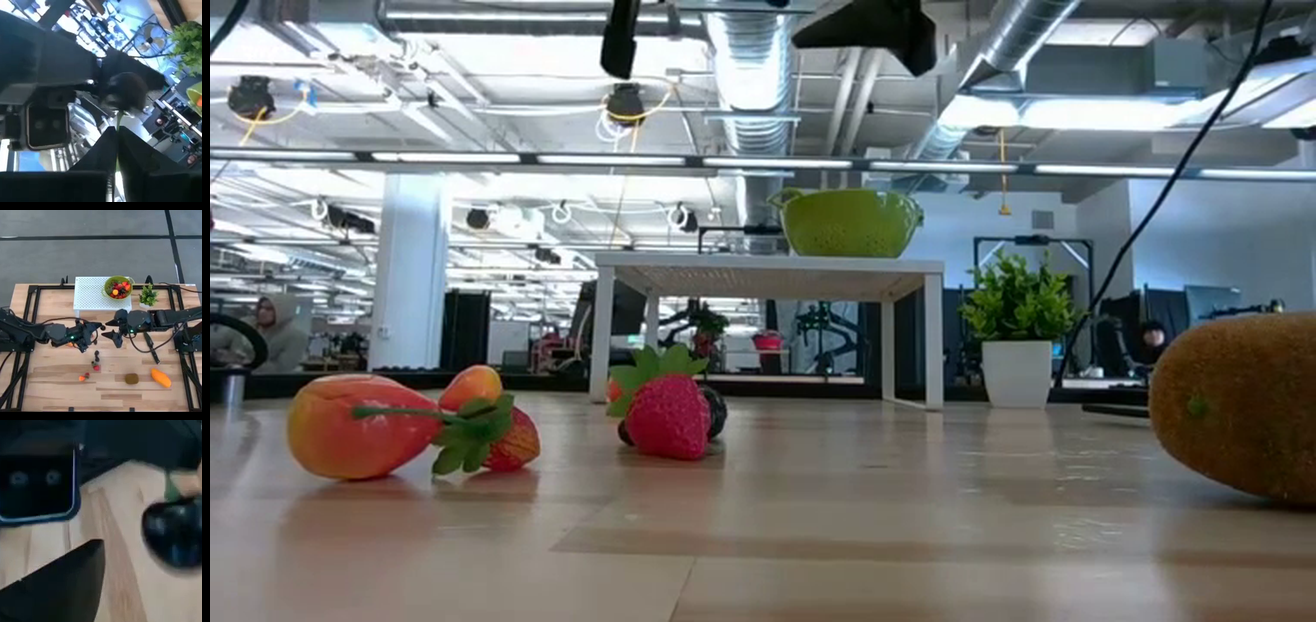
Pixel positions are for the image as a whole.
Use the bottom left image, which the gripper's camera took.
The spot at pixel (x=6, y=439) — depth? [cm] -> 13 cm
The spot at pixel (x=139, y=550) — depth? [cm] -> 47 cm
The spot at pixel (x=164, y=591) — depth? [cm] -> 41 cm
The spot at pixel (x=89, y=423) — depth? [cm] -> 11 cm
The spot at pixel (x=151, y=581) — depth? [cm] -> 43 cm
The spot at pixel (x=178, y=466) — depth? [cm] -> 9 cm
